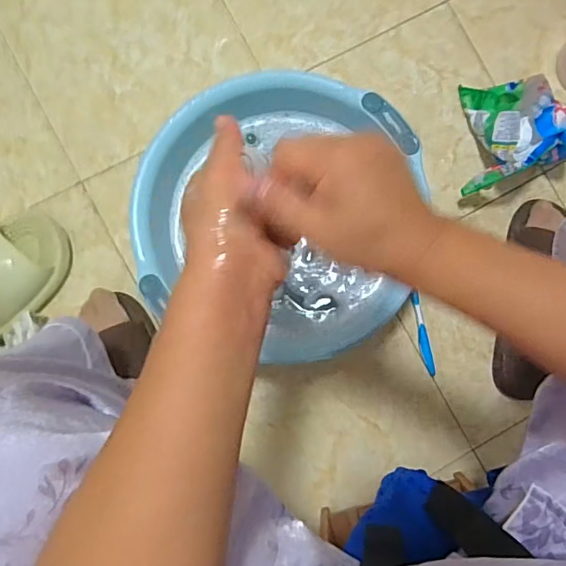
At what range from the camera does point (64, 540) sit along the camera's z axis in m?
0.27

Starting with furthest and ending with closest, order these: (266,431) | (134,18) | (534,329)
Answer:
1. (134,18)
2. (266,431)
3. (534,329)

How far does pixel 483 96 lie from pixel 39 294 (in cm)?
70.5

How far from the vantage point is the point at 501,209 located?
0.75 metres

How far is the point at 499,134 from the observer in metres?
0.68

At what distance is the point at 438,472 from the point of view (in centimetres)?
73.0

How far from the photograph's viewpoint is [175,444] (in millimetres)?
290

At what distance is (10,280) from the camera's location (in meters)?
0.80

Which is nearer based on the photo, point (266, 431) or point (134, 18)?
point (266, 431)

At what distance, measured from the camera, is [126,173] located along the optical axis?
81.8cm

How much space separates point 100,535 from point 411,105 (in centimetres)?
69.5

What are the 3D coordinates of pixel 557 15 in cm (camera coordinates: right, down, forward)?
(44.7, -43.0, 77.1)

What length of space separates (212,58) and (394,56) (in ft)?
0.90

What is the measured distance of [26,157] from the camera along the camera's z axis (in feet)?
2.68

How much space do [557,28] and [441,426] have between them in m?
0.65

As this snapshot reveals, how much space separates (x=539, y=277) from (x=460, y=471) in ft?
1.84

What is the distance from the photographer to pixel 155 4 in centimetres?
83.6

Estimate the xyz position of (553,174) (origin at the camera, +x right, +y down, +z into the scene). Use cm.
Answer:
(43.0, -17.0, 74.8)

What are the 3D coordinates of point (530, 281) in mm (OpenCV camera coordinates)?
(135, -1, 257)

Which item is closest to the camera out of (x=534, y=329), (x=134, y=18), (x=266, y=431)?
(x=534, y=329)

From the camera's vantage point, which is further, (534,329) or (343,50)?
(343,50)

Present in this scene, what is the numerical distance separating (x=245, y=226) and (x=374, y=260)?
80 mm
